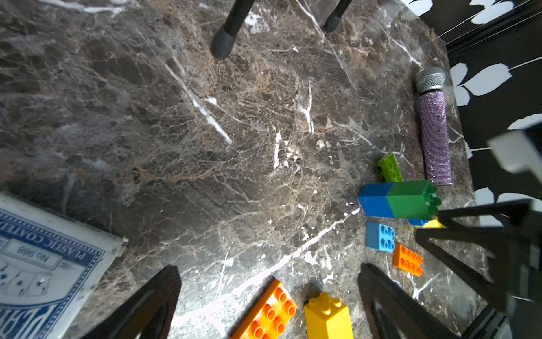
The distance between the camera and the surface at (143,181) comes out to 145 millimeters.
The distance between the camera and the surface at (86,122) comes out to 132 millimeters.
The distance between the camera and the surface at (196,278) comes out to 153 millimeters.
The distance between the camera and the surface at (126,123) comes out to 144 millimeters.
